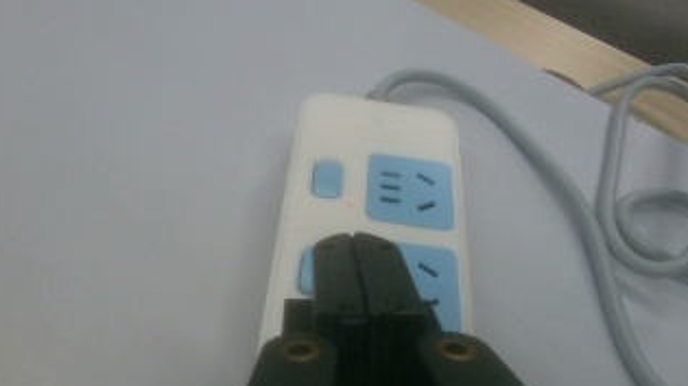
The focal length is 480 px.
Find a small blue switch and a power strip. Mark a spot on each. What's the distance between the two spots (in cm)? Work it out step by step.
Small blue switch: at (328, 171), depth ~ 19.3 cm
Power strip: at (376, 162), depth ~ 19.7 cm
Gap across the image ~ 2.0 cm
Depth gap = 19.7 - 19.3 = 0.4 cm
Straight-line distance = sqrt(gap across the image**2 + depth gap**2) = sqrt(2.0**2 + 0.4**2) = 2.0 cm
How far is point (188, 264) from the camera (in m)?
0.197
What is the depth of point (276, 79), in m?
0.261
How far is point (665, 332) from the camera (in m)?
0.201
